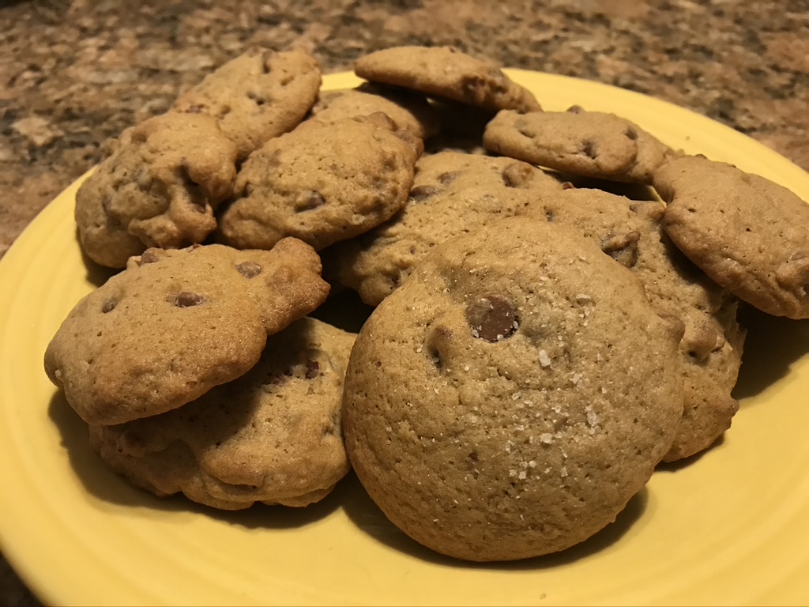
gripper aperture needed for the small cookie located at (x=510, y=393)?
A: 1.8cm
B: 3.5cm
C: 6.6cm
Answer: C
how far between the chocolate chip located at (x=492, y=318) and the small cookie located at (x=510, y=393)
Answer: 1.5cm
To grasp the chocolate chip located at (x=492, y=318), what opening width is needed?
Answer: 1.1cm
